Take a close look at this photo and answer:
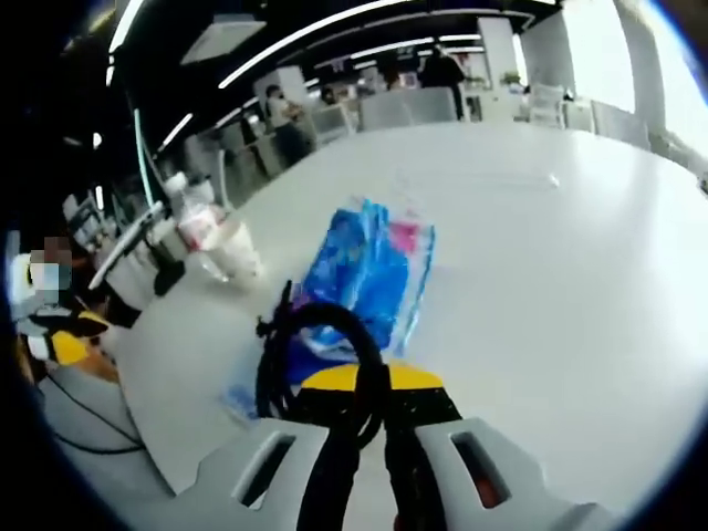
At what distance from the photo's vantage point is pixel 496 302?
0.585 feet

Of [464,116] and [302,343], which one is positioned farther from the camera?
[464,116]

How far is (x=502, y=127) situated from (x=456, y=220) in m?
0.639

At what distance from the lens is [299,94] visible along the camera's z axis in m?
2.908

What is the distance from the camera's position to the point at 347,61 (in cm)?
246.5

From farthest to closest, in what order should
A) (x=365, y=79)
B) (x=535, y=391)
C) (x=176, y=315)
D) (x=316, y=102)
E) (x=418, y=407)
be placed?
(x=316, y=102) → (x=365, y=79) → (x=176, y=315) → (x=535, y=391) → (x=418, y=407)

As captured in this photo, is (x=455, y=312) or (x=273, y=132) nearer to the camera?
(x=455, y=312)

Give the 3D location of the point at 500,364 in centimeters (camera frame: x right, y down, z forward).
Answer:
(9.8, 7.7, 13.8)

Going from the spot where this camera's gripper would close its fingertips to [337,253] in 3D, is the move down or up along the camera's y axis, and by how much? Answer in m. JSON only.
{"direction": "up", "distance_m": 0.060}

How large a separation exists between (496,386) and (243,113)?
4561 mm

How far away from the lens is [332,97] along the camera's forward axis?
8.877 ft

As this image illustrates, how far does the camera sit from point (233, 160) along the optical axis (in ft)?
11.273

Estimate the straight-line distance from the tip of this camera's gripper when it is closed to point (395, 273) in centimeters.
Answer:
7.1

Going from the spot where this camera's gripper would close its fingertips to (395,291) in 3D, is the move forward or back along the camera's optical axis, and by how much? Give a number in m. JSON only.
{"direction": "forward", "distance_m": 0.049}

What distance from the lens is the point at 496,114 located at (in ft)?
7.104

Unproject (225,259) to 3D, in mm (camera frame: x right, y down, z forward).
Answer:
(-161, 0, 236)

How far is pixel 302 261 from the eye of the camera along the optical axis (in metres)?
0.297

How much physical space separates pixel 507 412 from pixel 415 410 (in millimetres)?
100

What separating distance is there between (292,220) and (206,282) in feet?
0.624

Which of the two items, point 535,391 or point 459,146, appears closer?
point 535,391

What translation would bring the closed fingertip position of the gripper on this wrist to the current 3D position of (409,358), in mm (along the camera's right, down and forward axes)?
(22, 21, 38)

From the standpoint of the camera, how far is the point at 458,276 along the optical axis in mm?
213

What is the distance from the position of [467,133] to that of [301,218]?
1.894 feet

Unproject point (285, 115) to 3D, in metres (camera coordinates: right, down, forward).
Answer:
(-1.146, -2.071, 2.784)

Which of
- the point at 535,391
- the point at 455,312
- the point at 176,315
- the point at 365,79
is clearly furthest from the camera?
the point at 365,79

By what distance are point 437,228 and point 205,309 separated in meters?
0.338

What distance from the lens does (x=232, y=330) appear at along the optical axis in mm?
232
